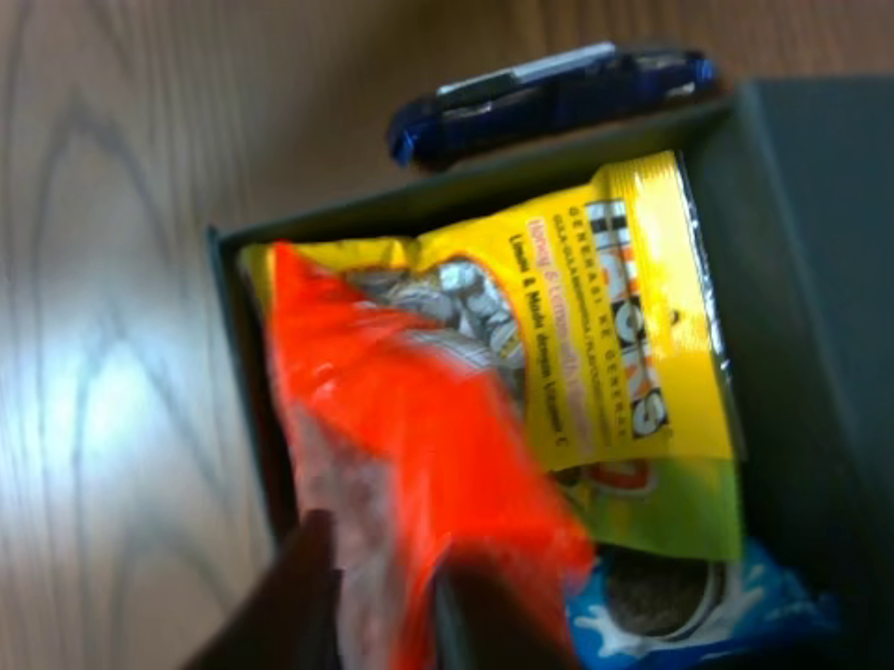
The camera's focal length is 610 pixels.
Operator: What's the minimum gripper opening that fits around the green packet @ column 656, row 505, in m? Digits only.
Robot: 0.032
Operator: How far is the blue snack wrapper @ column 667, row 613 from where the picture was taken, in m? Digits only.
Robot: 0.215
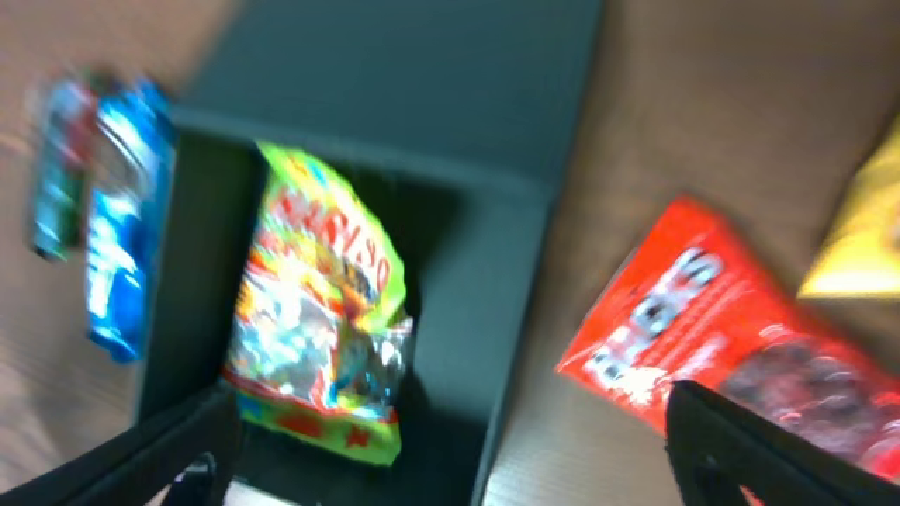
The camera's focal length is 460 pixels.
Operator: What's the minimum gripper opening that fits around the Haribo packet @ column 324, row 323, in m? Digits only.
Robot: 0.109
Operator: How far is the yellow packet @ column 854, row 271 from where the picture was taken, in m? Digits only.
Robot: 0.212
